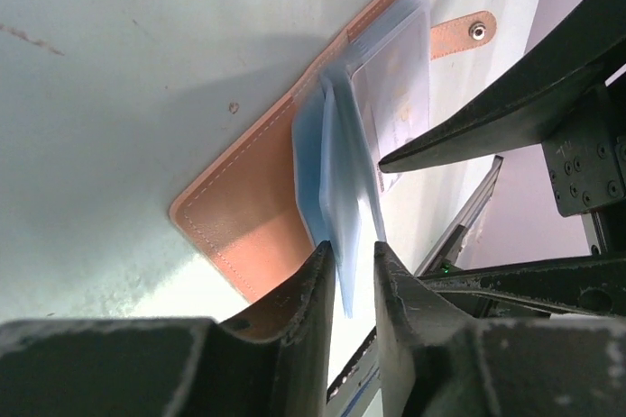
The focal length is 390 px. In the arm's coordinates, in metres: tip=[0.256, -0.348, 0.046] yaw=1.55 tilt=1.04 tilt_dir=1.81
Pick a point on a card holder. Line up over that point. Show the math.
Card holder: pixel (234, 213)
Where the gripper would land: (305, 227)
Offset right in the picture ≈ -0.021 m
Offset up in the picture ≈ 0.018 m
Picture right, in the arm's axes = (cos(yaw), sin(yaw)) = (cos(1.55), sin(1.55)) = (0.021, 1.000)
Picture up, in the arm's axes = (-sin(yaw), cos(yaw)) = (-1.000, 0.021)
Move = offset right · picture right + offset up · picture up = -0.021 · (0.021, 1.000) + 0.018 · (-1.000, 0.021) = (-0.018, -0.021) m
Target = tip + move = (0.256, -0.348) + (-0.018, -0.021) = (0.238, -0.369) m
Length of the move = √((-0.018)² + (-0.021)²) = 0.028 m
Lined up to begin with (within 0.02 m)? 0.028 ≥ 0.02, so no
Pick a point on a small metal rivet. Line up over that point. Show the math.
Small metal rivet: pixel (478, 29)
Where the gripper would land: (305, 227)
Offset right in the picture ≈ 0.159 m
Offset up in the picture ≈ 0.046 m
Picture right, in the arm's axes = (cos(yaw), sin(yaw)) = (cos(1.55), sin(1.55)) = (0.021, 1.000)
Picture up, in the arm's axes = (-sin(yaw), cos(yaw)) = (-1.000, 0.021)
Move = offset right · picture right + offset up · picture up = 0.159 · (0.021, 1.000) + 0.046 · (-1.000, 0.021) = (-0.043, 0.160) m
Target = tip + move = (0.256, -0.348) + (-0.043, 0.160) = (0.213, -0.188) m
Length of the move = √((-0.043)² + 0.160²) = 0.166 m
Lined up to begin with (within 0.02 m)? 0.166 ≥ 0.02, so no
